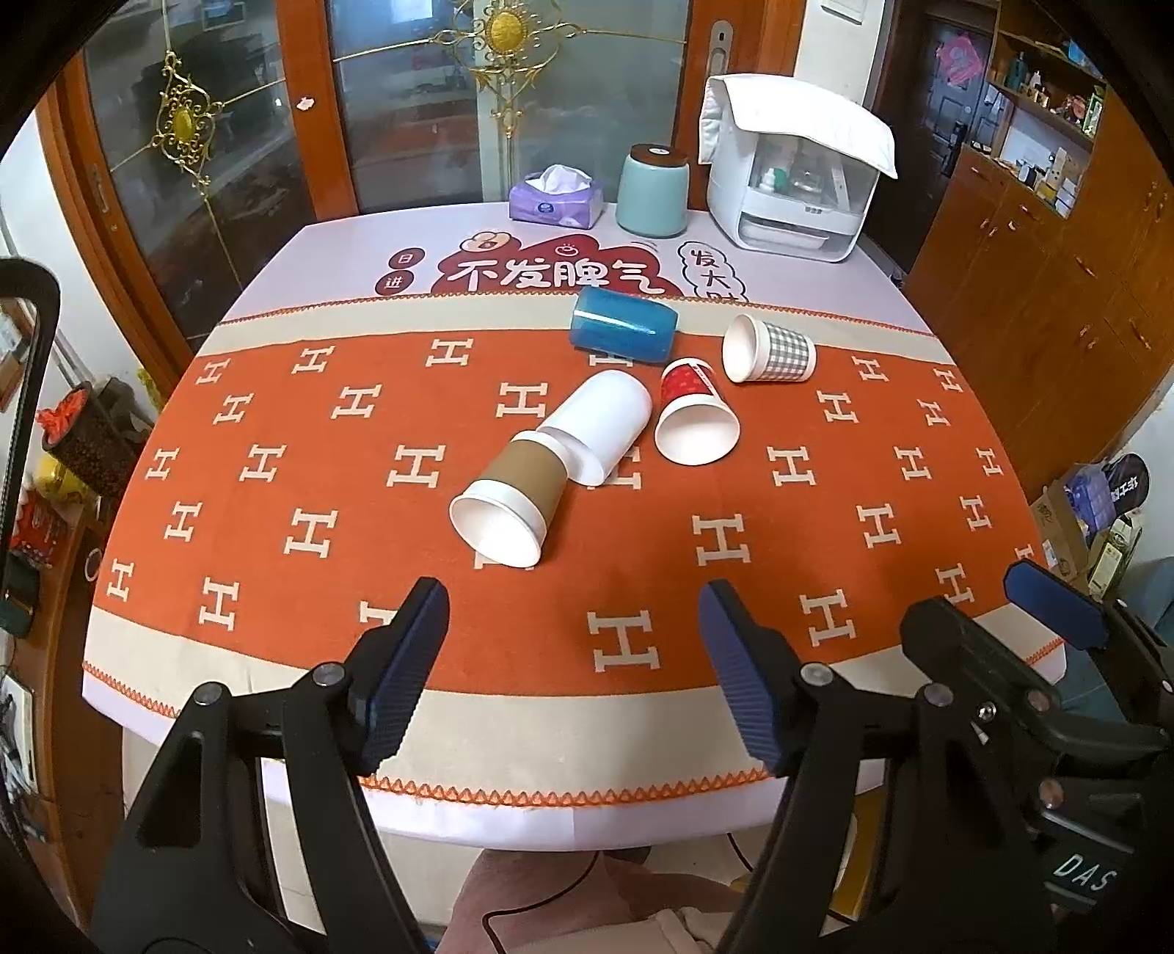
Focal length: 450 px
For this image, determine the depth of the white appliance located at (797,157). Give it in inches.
21.0
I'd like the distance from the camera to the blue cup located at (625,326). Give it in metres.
0.444
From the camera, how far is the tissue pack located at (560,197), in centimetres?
63.8
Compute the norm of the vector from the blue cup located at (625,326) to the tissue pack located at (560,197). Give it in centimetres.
35.6
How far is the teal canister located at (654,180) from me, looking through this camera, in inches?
22.8
